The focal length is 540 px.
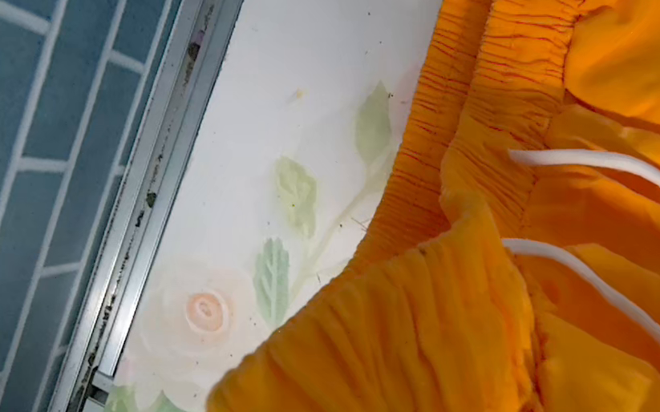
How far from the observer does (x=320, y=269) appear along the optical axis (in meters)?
0.302

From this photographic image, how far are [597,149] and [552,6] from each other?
0.066 metres

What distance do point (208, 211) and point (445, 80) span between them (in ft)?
0.487

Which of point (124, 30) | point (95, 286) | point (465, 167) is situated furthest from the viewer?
point (95, 286)

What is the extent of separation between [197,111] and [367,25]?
0.348 ft

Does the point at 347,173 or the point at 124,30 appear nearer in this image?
the point at 347,173

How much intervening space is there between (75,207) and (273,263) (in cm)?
13.1

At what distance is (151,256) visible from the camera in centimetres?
32.8

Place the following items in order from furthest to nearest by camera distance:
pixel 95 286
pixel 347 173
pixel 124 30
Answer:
pixel 95 286
pixel 124 30
pixel 347 173

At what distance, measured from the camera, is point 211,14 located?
0.327 m

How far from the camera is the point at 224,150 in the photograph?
31.5 cm

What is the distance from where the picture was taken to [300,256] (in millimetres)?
304

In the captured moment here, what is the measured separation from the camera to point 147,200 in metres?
0.336

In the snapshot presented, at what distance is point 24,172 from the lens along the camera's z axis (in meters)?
0.304

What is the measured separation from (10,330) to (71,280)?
1.79 inches

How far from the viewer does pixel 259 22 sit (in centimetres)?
30.9

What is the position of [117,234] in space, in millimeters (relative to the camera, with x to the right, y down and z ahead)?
(-129, 19, 352)

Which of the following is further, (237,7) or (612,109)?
(237,7)

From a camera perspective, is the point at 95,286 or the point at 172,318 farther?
the point at 95,286

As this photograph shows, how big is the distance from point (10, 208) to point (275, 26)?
0.163 meters

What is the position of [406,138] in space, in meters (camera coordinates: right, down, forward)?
(0.038, -0.029, 0.263)

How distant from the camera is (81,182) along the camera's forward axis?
34.4 centimetres

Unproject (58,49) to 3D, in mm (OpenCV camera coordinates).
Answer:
(-132, -71, 296)
